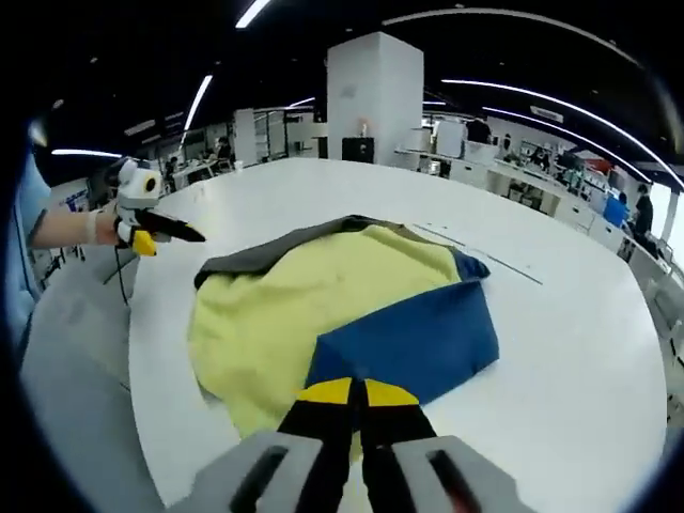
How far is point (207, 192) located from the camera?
88.5cm

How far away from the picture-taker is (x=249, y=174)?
112.3cm

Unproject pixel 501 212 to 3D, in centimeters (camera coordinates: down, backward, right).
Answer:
(-19.0, -56.4, 45.7)

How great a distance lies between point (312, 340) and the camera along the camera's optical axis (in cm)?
21.1

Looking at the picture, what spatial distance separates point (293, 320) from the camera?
0.768 ft

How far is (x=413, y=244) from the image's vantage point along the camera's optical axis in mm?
347

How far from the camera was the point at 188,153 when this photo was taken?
4.091 meters

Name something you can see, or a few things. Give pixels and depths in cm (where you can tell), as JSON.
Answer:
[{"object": "big white table", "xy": [565, 353]}, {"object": "garment", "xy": [331, 309], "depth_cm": 24.2}]

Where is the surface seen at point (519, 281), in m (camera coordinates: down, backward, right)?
(0.013, -0.296, 0.274)

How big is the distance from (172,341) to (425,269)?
367 millimetres

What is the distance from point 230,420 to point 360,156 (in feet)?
9.176

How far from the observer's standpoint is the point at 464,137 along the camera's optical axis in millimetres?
1840

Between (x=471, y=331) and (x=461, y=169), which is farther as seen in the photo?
(x=461, y=169)

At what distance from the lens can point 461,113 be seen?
4.407m

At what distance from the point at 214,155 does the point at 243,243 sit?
5587 mm

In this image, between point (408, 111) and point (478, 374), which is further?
point (408, 111)

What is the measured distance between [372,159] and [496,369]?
9.101 feet

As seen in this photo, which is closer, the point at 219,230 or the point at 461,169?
the point at 219,230
